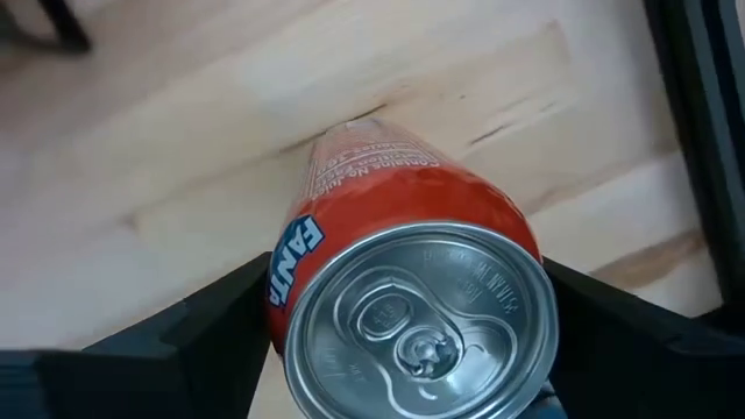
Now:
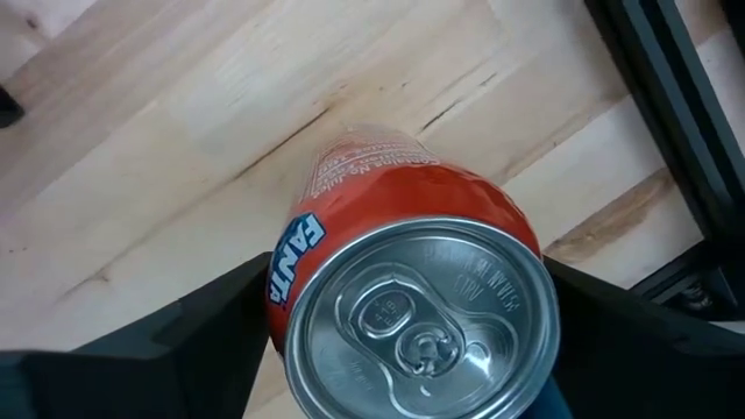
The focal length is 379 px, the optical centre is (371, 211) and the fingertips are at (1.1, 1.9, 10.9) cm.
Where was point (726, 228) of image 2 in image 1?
out of view
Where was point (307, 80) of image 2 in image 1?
[373, 72]
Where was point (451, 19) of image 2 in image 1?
[524, 40]
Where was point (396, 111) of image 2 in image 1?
[450, 120]
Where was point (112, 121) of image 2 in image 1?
[174, 73]
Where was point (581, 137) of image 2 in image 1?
[620, 184]
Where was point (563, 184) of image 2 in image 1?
[594, 225]
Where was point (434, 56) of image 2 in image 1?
[499, 74]
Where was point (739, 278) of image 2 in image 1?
out of view
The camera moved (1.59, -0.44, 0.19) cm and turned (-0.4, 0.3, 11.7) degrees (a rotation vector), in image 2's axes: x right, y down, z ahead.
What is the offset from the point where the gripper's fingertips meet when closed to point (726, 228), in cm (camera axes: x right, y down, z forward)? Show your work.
Same point in image 1: out of view, so can't triangulate
Depth by eye ≈ 20.0 cm
Right of the camera ≈ 19.0 cm
Down from the camera ≈ 0.9 cm
From the fingertips = (right, down, depth) - fingertips = (19.0, 0.9, 20.0) - (1.1, 1.9, 10.9) = (17.9, -1.0, 9.1) cm
Would the fingertips close on that exact spot? no
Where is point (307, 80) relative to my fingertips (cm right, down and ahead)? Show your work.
Same point in image 1: (373, 72)
Lens distortion: small
Corrected for the turn = (373, 72) rotated by (0.4, -0.3, -11.7) degrees = (342, 72)
Shift in x = 342 - 307 = 35 px
Pixels from centre = 342 - 371 = -29 px
Depth = (focal length * move right - pixels from centre * move ahead) / shift = (379 * 1.59 - (-29) * 0.19) / 35 = (602.61 - (-5.51)) / 35 = 608.12 / 35 = 17.4 cm
Right of the camera = (x - centre x) * depth / focal length = (307 - 371) * 17.4 / 379 = -2.9 cm
Down from the camera = (y - centre y) * depth / focal length = (80 - 211) * 17.4 / 379 = -6.0 cm
From the fingertips = (right, down, depth) - fingertips = (-2.9, -6.0, 17.4) - (1.1, 1.9, 10.9) = (-4.0, -7.9, 6.5) cm
Would the fingertips close on that exact spot? no
